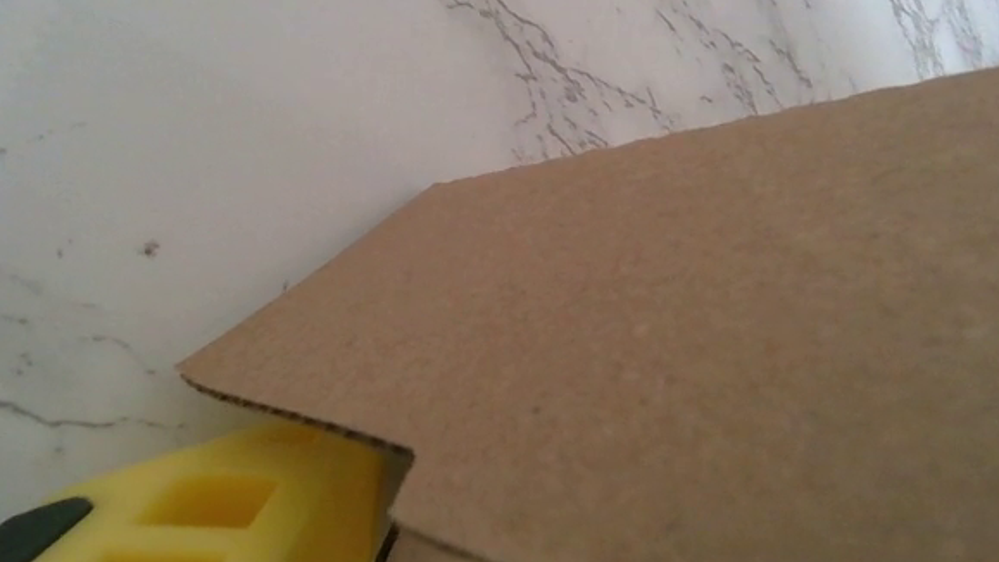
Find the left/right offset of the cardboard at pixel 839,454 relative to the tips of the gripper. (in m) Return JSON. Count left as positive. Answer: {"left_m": -0.020}
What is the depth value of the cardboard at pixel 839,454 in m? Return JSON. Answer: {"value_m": 0.040}
